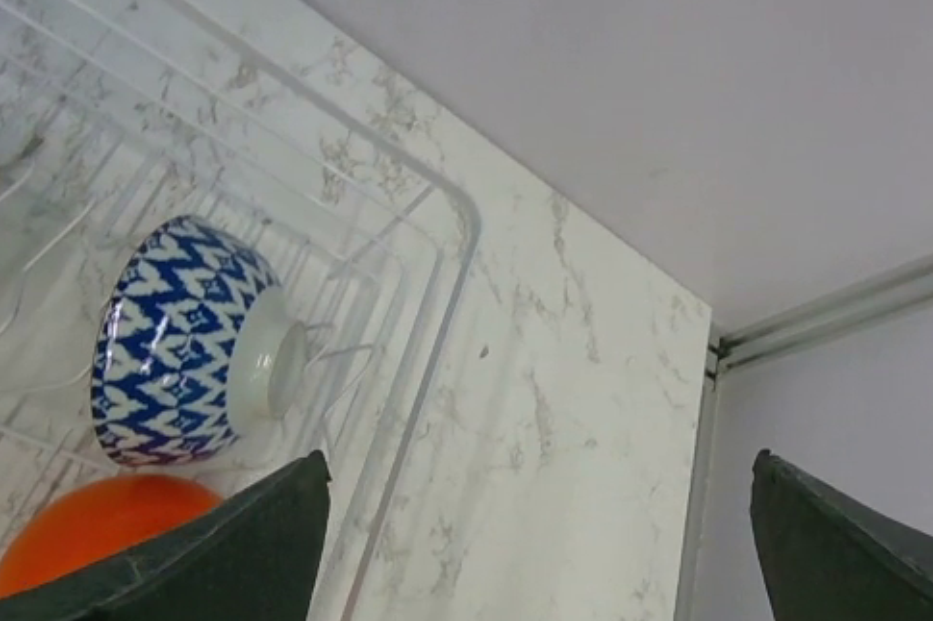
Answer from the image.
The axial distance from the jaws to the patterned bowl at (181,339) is 11.9 cm.
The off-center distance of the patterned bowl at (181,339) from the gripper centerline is 13.9 cm left.
